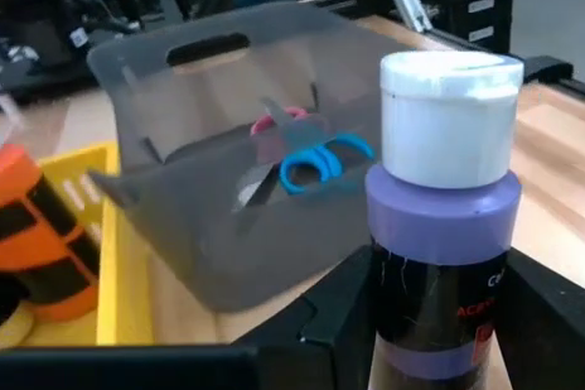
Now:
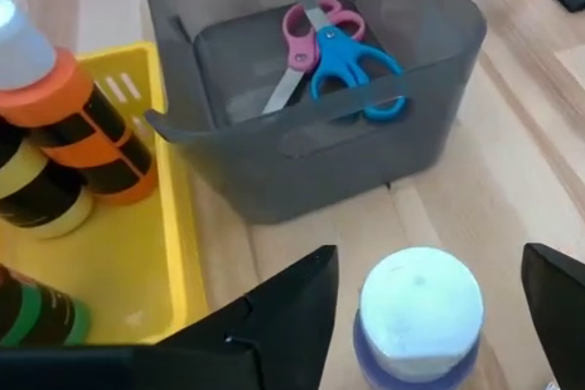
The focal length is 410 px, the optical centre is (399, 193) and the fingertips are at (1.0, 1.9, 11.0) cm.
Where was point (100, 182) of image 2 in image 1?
[43, 289]
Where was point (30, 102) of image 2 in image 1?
out of view
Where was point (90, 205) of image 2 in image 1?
[28, 325]
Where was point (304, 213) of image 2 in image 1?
[272, 296]
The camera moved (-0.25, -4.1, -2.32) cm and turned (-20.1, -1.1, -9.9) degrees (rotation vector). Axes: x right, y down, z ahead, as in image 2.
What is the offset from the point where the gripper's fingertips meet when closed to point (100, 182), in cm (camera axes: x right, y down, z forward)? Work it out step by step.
In image 1: (43, 289)
Lens distortion: small
With the camera's turn undone = (43, 289) rotated by (20.1, 1.1, 9.9) degrees = (56, 82)
Parallax in y = 82 - 182 = -100 px
Pixels from centre = 82 - 193 = -111 px
Depth = (focal length × move down - pixels from centre × move ahead) / parallax = (410 × (-4.1) - (-111) × (-2.32)) / (-100) = (-1681 - 257.52) / (-100) = -1938.52 / (-100) = 19.4 cm
Right of the camera ≈ -14.4 cm
Down from the camera ≈ -0.5 cm
From the fingertips = (right, down, depth) - fingertips = (-14.4, -0.5, 19.4) - (1.0, 1.9, 11.0) = (-15.4, -2.4, 8.4) cm
Is that point where the fingertips would close? no
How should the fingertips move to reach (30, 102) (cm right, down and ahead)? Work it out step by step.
In image 1: out of view, so can't triangulate
Depth by eye ≈ 15.1 cm
Right of the camera ≈ -13.8 cm
Down from the camera ≈ -3.4 cm
From the fingertips = (right, down, depth) - fingertips = (-13.8, -3.4, 15.1) - (1.0, 1.9, 11.0) = (-14.8, -5.3, 4.1) cm
Is that point where the fingertips would close? no
